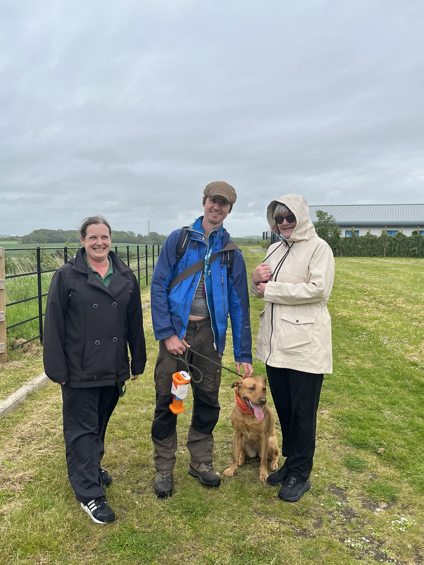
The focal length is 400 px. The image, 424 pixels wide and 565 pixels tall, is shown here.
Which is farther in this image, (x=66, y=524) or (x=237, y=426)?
(x=237, y=426)

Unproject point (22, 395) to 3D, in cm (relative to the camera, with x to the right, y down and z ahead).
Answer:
(-223, 132, 475)

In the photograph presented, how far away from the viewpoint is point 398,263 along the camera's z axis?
25.2 m

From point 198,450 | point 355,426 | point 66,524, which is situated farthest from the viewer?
point 355,426

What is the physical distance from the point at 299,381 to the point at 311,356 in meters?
0.23

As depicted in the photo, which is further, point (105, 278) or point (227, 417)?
point (227, 417)

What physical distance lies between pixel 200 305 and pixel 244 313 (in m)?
0.39

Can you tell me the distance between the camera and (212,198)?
2.98m

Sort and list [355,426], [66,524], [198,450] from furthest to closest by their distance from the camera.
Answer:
[355,426] > [198,450] > [66,524]

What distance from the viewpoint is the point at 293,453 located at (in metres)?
3.09

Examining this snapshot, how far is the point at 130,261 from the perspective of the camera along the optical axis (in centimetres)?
1786

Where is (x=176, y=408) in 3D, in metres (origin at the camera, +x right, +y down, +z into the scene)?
(-0.26, 0.94, 3.01)

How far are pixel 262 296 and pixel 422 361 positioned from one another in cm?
476

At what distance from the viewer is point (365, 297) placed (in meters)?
12.1

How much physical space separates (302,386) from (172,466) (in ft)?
4.03

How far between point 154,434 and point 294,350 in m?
1.33

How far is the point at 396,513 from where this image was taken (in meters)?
2.89

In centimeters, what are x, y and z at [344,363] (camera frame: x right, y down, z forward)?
(221, 134, 664)

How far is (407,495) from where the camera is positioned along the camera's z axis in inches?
122

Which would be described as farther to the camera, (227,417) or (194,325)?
(227,417)

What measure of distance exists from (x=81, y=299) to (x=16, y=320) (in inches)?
198

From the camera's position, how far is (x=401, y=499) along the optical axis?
3.05 metres

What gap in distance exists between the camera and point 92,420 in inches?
111
